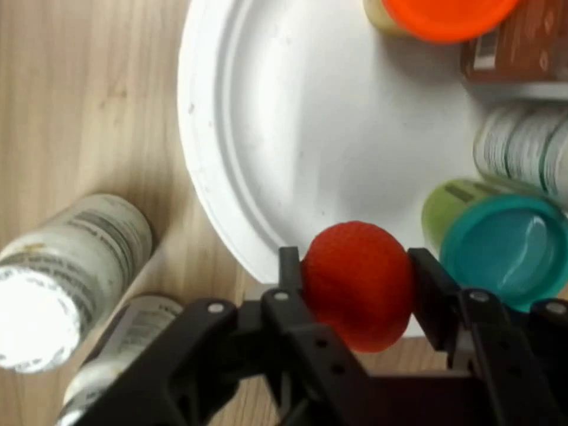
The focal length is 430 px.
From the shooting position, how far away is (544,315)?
117 millimetres

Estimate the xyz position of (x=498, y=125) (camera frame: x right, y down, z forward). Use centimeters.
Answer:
(9.4, -3.9, 19.2)

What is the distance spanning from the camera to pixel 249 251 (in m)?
0.204

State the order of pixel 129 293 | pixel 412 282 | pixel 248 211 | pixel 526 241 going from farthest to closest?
1. pixel 129 293
2. pixel 248 211
3. pixel 526 241
4. pixel 412 282

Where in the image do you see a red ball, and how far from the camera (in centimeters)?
(358, 289), 14.2 centimeters

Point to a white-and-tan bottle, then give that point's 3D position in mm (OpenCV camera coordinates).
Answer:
[552,157], at (92, -19, 151)

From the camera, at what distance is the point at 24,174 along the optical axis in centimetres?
21.2

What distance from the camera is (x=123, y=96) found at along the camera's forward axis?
20.3 centimetres

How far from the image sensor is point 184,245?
0.225 metres

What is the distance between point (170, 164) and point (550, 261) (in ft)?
0.566

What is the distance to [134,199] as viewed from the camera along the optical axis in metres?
0.218

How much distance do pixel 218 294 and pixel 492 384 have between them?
0.552ft

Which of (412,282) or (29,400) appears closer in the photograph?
(412,282)

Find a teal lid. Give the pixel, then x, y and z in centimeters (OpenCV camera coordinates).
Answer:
(507, 248), at (9.0, 1.4, 17.7)

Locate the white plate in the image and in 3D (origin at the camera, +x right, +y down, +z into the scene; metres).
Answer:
(286, 129), at (0.001, -0.040, 0.208)

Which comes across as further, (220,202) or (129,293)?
(129,293)

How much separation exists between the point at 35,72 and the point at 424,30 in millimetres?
170

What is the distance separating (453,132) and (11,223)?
0.226 meters

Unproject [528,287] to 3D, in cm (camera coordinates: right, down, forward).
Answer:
(10.0, 3.0, 18.0)

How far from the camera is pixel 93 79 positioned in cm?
20.1

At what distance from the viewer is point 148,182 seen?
21.5 centimetres
